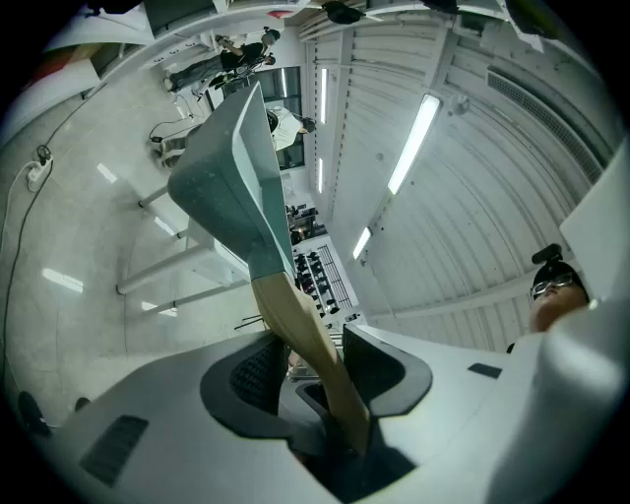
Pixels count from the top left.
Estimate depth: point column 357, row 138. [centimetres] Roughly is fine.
Approximately 254 centimetres
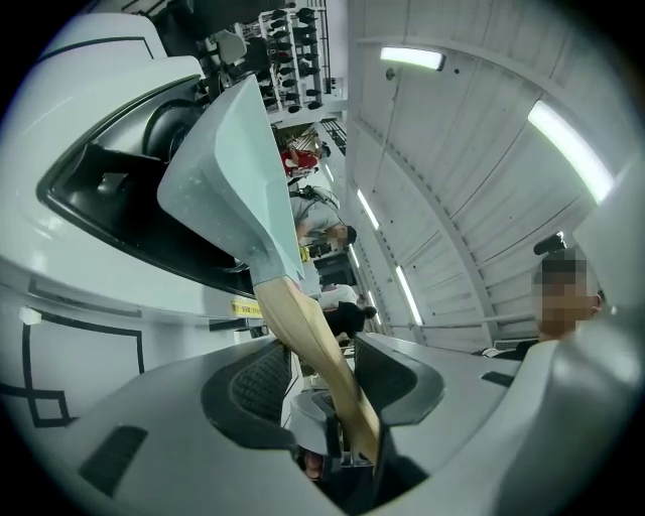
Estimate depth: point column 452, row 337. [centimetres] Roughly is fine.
Approximately 218 centimetres
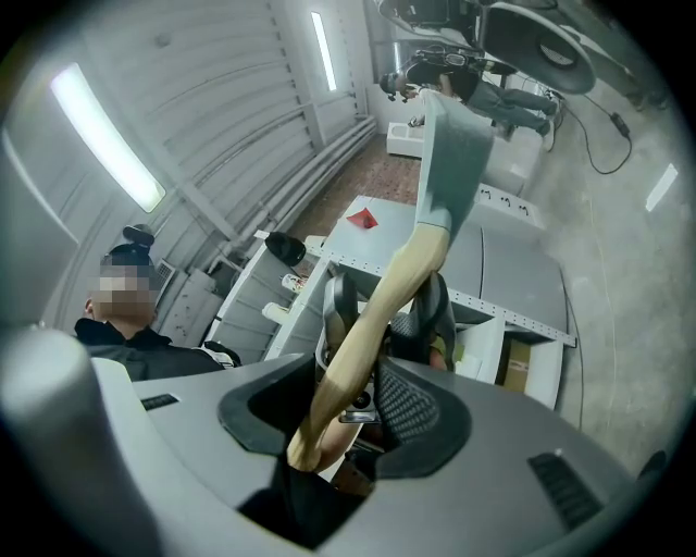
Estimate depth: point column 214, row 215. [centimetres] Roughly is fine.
Approximately 125 centimetres
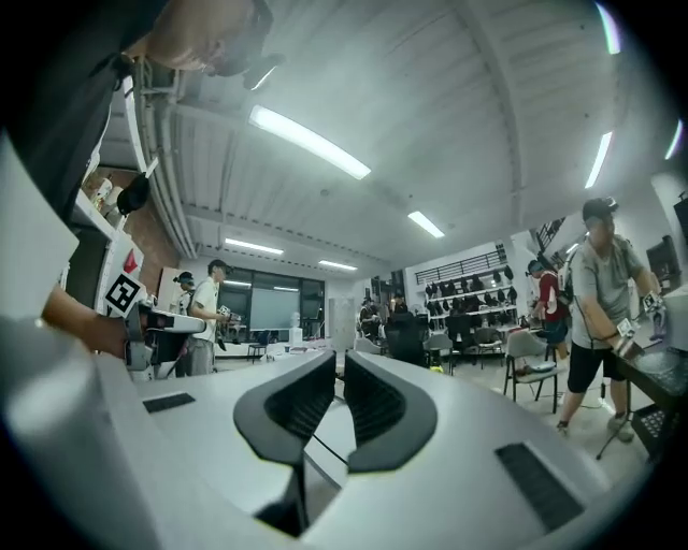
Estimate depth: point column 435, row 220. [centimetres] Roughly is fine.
Approximately 292 centimetres
